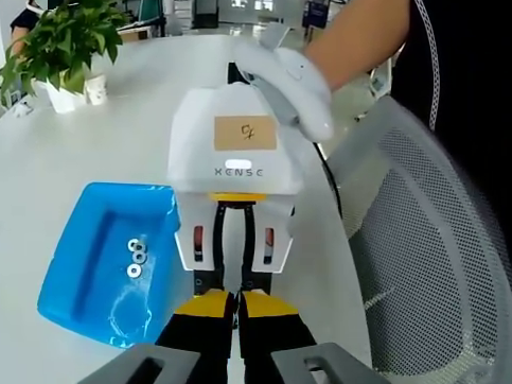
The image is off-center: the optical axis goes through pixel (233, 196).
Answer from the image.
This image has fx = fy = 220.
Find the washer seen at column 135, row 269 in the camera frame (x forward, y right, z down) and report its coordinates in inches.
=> [8.5, -4.2, 3.4]
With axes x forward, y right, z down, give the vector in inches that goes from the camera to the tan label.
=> [3.6, 0.0, -1.0]
